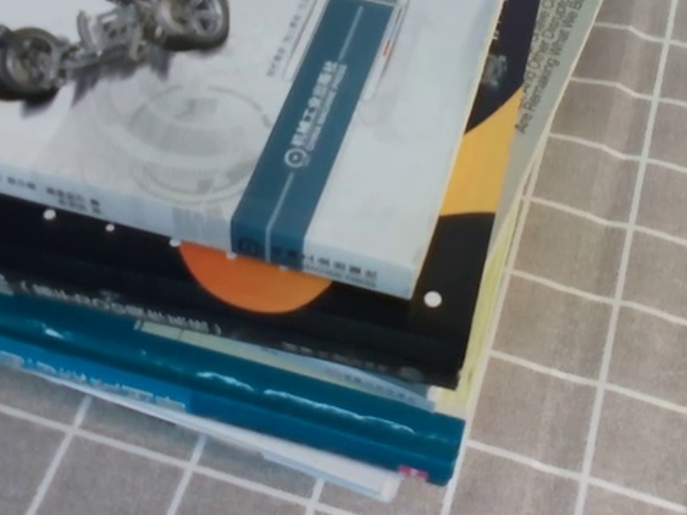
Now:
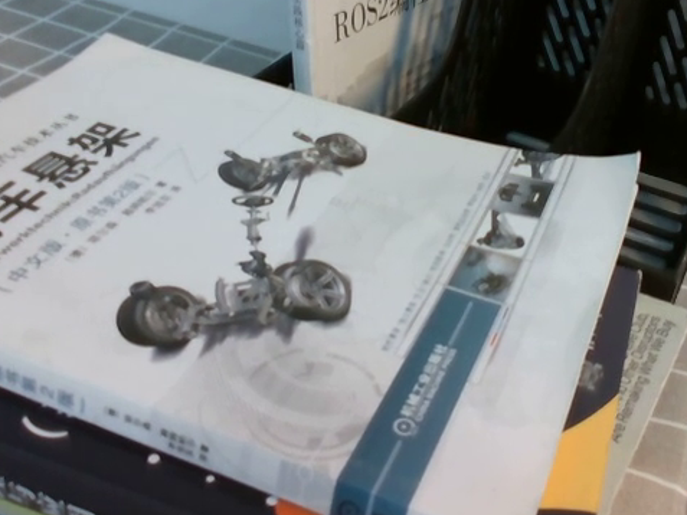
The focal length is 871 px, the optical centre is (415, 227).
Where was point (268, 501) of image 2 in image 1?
[171, 242]
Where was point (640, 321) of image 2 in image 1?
out of view
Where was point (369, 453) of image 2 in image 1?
[261, 190]
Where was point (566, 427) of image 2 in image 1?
[468, 130]
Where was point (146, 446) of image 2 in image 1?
[38, 204]
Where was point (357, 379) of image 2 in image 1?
[244, 111]
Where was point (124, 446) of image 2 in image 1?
[16, 204]
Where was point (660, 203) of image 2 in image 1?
out of view
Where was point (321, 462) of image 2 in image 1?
[214, 205]
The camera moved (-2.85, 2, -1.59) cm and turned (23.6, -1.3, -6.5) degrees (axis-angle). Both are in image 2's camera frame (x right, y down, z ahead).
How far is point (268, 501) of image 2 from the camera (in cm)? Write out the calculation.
In image 1: (171, 242)
Lens distortion: small
Corrected for the turn = (171, 242) rotated by (-23.6, 1.3, 6.5) degrees = (149, 592)
Shift in x = 149 - 268 = -119 px
Pixels from centre = 149 - 415 = -266 px
Depth = (focal length * move right - pixels from centre * move ahead) / shift = (871 * (-2.85) - (-266) * (-1.59)) / (-119) = (-2482.35 - 422.94) / (-119) = -2905.29 / (-119) = 24.4 cm
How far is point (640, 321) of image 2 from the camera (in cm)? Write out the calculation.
In image 1: out of view, so can't triangulate
Depth by eye ≈ 34.8 cm
